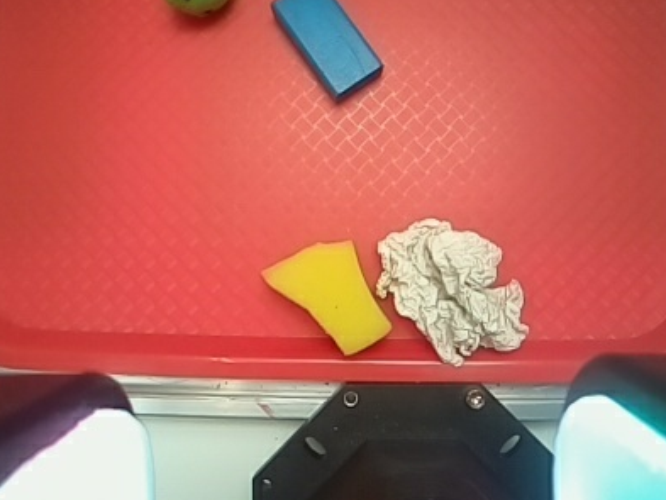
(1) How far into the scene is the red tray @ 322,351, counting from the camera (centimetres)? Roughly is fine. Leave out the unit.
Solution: 28
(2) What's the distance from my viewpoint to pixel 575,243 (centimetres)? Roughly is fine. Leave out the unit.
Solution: 29
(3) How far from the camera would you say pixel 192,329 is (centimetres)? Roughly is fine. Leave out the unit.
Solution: 29
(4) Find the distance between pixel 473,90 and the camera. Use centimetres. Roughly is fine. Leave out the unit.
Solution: 29
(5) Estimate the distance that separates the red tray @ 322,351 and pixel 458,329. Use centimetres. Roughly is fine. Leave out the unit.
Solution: 7
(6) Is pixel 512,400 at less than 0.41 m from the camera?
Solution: Yes.
